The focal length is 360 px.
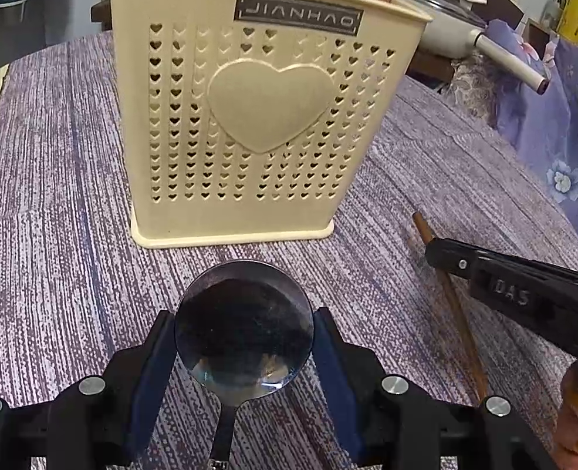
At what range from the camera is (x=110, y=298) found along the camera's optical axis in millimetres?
176

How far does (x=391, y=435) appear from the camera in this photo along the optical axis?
0.07 meters

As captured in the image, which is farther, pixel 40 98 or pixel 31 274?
pixel 40 98

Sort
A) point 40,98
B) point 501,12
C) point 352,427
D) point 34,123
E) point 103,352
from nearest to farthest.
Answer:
point 352,427, point 103,352, point 34,123, point 40,98, point 501,12

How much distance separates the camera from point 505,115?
26.32 inches

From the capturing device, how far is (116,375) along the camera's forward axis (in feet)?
0.26

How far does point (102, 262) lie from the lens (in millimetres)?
188

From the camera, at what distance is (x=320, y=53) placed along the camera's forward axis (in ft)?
0.46

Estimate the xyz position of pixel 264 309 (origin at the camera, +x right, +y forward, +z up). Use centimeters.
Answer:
(-0.8, 11.5, -2.4)

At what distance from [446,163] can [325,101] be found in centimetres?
25.5

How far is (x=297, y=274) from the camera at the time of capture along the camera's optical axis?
217 millimetres

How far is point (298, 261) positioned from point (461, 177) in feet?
0.76

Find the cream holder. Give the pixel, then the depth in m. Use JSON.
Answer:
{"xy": [260, 113], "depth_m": 0.153}

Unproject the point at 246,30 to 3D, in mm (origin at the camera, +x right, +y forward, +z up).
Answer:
(-14, 123, 79)

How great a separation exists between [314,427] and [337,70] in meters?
0.17

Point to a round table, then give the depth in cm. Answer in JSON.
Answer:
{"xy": [49, 183], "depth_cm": 21.6}

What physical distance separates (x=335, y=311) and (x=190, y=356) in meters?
0.11

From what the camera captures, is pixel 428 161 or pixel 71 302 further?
pixel 428 161

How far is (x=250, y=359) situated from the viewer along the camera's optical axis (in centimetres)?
11.3
